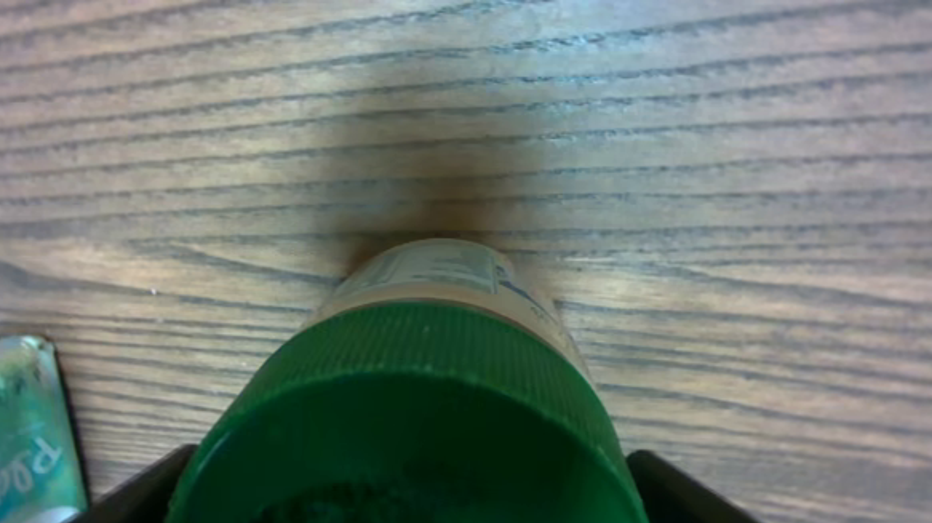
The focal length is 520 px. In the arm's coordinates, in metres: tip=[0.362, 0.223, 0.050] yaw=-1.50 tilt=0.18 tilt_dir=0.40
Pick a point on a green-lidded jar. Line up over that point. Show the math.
Green-lidded jar: at (408, 455)
Where the gripper would land: (442, 358)
Offset right in the image ≈ 0.000 m
Offset up in the image ≈ 0.025 m, after correcting for the viewing angle (in raw pixels, the point is below the landing spot)
Image right, in the arm's axes = (cos(yaw), sin(yaw)) = (cos(-1.50), sin(-1.50)) = (0.071, -0.997)
Image up, in the arm's axes = (-sin(yaw), cos(yaw)) = (0.997, 0.071)
Move = offset right · image right + offset up · image up = 0.000 · (0.071, -0.997) + 0.025 · (0.997, 0.071) = (0.025, 0.002) m
New position = tip + move = (0.362, 0.223) + (0.025, 0.002) = (0.387, 0.225) m
Distance to move = √(0.025² + 0.002²) = 0.025 m
Lined up before moving (within 0.02 m)? 0.025 ≥ 0.02, so no
